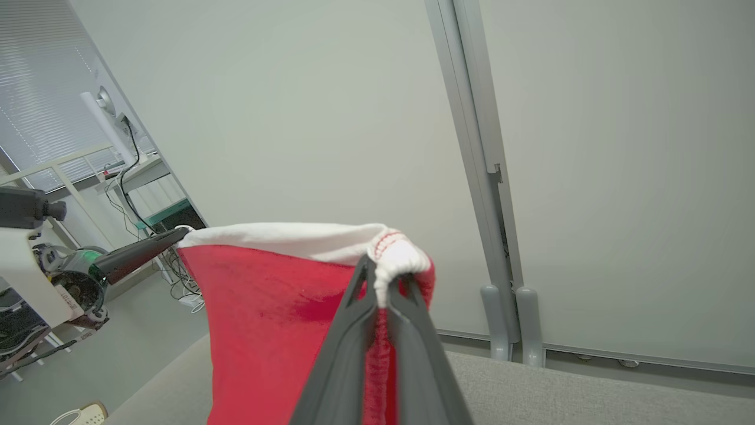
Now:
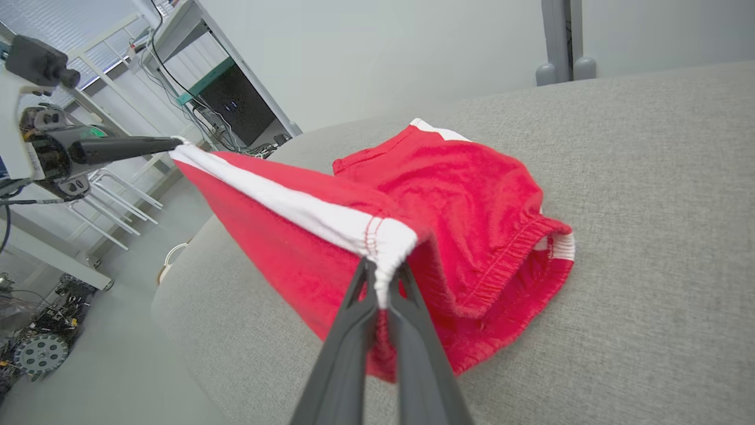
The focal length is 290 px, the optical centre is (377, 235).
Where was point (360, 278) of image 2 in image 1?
on the gripper
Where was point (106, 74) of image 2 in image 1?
[73, 185]
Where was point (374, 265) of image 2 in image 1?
on the gripper
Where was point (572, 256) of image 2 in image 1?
out of view
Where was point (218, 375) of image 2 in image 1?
out of view
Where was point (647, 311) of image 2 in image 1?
out of view
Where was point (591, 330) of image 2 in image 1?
out of view
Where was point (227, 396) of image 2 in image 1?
out of view
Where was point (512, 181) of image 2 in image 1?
out of view
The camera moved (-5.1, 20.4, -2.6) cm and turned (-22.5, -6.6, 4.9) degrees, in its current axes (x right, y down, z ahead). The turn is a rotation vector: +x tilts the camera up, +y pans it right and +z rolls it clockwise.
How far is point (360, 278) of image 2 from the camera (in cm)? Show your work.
Same point in image 1: it moves with the camera, so can't triangulate
Estimated depth: about 9.3 cm
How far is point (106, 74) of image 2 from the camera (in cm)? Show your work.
Same point in image 1: (73, 185)
Lens distortion: too large to triangulate
Estimated depth: about 211.9 cm
